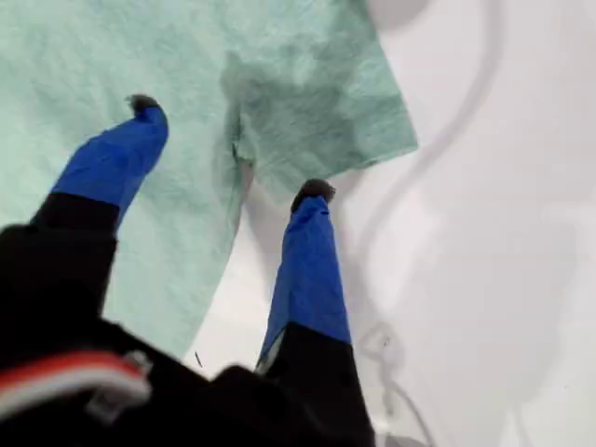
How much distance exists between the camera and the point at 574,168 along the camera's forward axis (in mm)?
206

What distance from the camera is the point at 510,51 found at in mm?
196

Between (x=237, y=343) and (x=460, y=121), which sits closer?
(x=460, y=121)

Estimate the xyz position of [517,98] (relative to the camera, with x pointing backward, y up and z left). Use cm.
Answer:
(-20.1, 5.5, -9.7)

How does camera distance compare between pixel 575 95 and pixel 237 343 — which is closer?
pixel 575 95

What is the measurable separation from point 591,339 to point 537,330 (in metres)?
0.03

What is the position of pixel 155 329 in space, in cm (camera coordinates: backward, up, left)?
(-32.1, -7.4, 9.8)

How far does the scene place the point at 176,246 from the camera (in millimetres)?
286

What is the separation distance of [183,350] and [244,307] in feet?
0.21

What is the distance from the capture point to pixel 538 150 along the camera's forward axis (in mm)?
207

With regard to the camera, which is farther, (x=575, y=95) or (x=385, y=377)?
(x=385, y=377)

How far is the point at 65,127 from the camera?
0.888 feet

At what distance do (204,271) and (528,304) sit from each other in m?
0.18

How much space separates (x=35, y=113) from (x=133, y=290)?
125mm

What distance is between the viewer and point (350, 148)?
228 millimetres

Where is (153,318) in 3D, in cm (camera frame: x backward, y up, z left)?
(-31.7, -6.5, 9.8)

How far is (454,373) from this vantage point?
26.5 cm

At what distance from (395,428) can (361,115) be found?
20.0cm

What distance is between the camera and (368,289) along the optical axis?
261 mm

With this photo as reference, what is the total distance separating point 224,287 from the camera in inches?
11.53

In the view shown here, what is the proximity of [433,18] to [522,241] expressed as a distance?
0.11 meters
